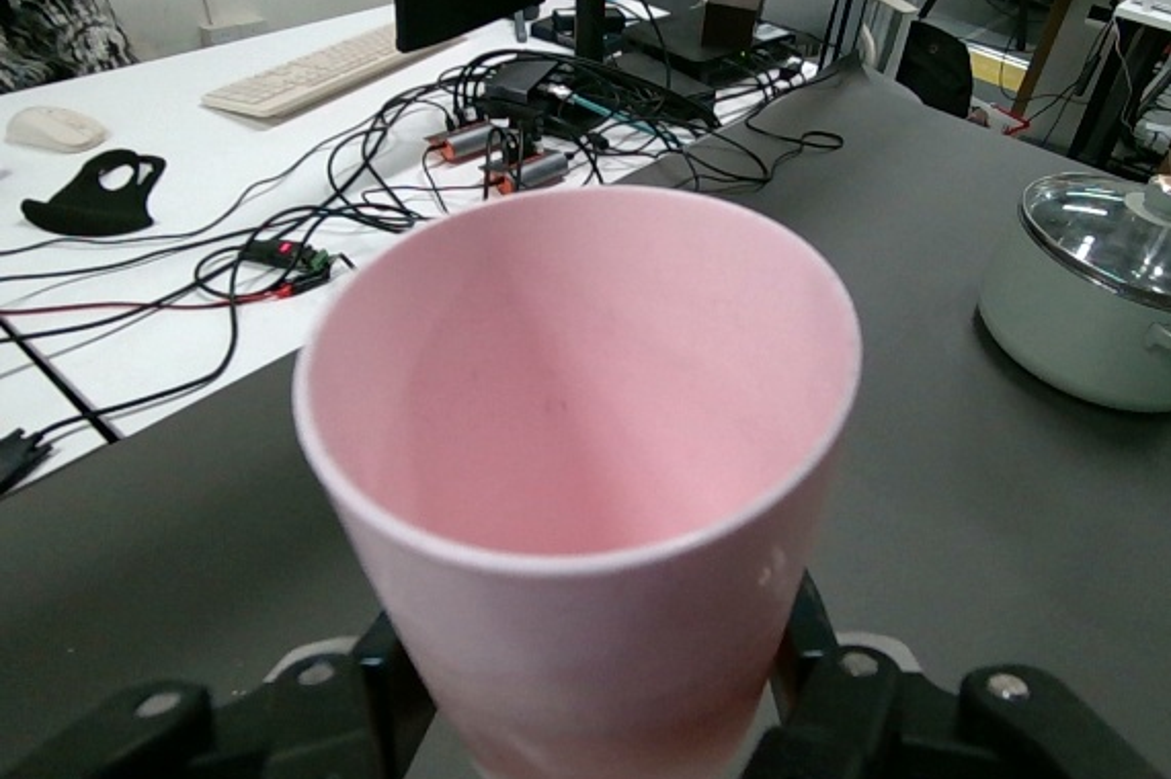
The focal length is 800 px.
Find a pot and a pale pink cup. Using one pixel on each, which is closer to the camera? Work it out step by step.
Pot: pixel (1128, 294), depth ≈ 66.3 cm
Pale pink cup: pixel (577, 398), depth ≈ 14.7 cm
Depths: 14.7 < 66.3
Closer to the camera: pale pink cup
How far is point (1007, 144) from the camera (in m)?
1.196
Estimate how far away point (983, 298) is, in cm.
83.2
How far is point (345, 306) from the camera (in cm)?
10.4
